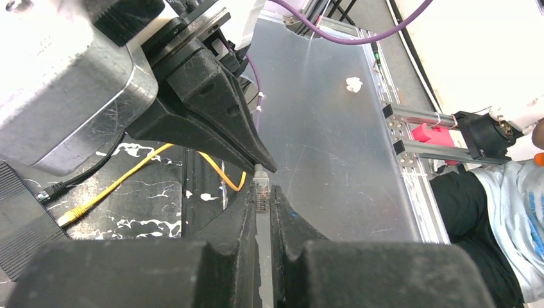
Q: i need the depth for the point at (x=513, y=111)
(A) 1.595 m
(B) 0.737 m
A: (B) 0.737 m
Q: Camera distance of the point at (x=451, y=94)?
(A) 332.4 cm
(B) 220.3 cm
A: (B) 220.3 cm
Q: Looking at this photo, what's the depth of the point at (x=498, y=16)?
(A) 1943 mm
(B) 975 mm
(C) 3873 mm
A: (A) 1943 mm
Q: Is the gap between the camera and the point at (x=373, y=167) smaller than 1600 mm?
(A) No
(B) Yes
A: (B) Yes
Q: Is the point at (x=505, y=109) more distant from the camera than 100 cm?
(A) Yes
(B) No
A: (B) No
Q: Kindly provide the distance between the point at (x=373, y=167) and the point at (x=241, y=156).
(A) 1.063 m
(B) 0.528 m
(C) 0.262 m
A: (B) 0.528 m
